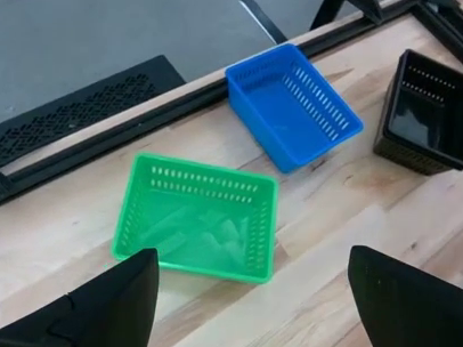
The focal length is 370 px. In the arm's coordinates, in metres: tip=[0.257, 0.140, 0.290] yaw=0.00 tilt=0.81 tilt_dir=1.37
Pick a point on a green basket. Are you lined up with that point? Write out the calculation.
Green basket: pixel (200, 208)
Spot straight below the gripper: (173, 342)
Error right in the image: about 0.023 m
Error up in the image: about 0.149 m
Image right, in the arm's axes = (cos(yaw), sin(yaw)) = (cos(0.00), sin(0.00)) = (1.000, 0.000)
Image up, in the arm's axes = (-sin(yaw), cos(yaw)) = (0.000, 1.000)
Move = error right * image right + error up * image up = 0.023 * (1.000, 0.000) + 0.149 * (0.000, 1.000) = (0.023, 0.149) m
Goal = tip + move = (0.257, 0.140) + (0.023, 0.149) = (0.280, 0.289) m
Distance to move = sqrt(0.023^2 + 0.149^2) = 0.151 m
Lined up (within 0.02 m)? 0.151 >= 0.02, so no
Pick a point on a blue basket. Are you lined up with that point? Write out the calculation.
Blue basket: pixel (299, 118)
Spot straight below the gripper: (173, 342)
Error right in the image: about 0.158 m
Error up in the image: about 0.293 m
Image right, in the arm's axes = (cos(yaw), sin(yaw)) = (cos(0.00), sin(0.00)) = (1.000, 0.000)
Image up, in the arm's axes = (-sin(yaw), cos(yaw)) = (0.000, 1.000)
Move = error right * image right + error up * image up = 0.158 * (1.000, 0.000) + 0.293 * (0.000, 1.000) = (0.158, 0.293) m
Goal = tip + move = (0.257, 0.140) + (0.158, 0.293) = (0.415, 0.433) m
Distance to move = sqrt(0.158^2 + 0.293^2) = 0.333 m
Lined up (within 0.02 m)? 0.333 >= 0.02, so no
